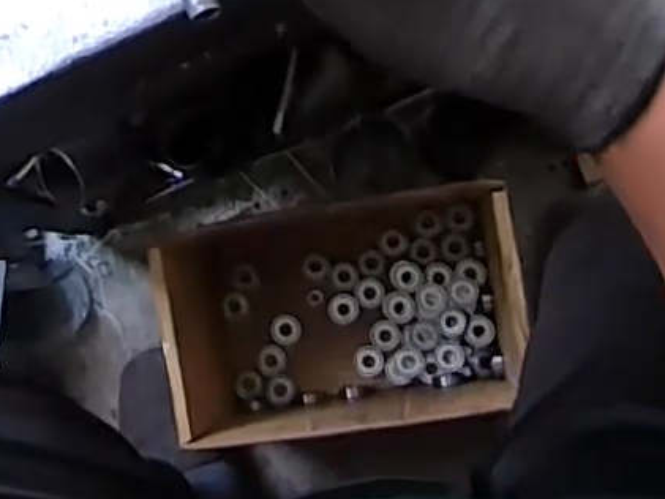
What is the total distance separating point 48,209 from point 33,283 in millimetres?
93

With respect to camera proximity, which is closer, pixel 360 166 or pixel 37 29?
pixel 37 29

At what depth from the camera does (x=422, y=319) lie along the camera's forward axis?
0.93 m

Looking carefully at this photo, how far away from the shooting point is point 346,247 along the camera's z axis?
942 millimetres

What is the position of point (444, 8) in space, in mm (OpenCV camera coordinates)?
(37, -79, 297)

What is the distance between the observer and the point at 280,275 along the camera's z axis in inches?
37.25

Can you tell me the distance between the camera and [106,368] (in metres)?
0.99

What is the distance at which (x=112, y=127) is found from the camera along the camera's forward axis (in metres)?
0.90

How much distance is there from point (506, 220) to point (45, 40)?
390 mm

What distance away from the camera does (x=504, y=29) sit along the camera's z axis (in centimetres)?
30.1

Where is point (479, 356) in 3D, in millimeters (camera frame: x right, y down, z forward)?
(146, 106, 911)

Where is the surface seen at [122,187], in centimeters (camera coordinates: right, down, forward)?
(-22.8, -6.8, 97.5)

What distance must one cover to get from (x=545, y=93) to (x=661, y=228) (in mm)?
102

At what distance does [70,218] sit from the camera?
968mm

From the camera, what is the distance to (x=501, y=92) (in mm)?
314

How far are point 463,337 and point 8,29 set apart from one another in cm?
54.1

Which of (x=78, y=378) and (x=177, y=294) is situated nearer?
(x=177, y=294)

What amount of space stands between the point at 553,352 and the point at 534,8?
0.890ft

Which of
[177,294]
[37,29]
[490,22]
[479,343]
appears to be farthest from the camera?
[479,343]

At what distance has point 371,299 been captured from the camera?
941 millimetres

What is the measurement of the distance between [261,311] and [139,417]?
0.18 m

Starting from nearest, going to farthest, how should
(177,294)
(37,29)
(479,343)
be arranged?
1. (37,29)
2. (177,294)
3. (479,343)
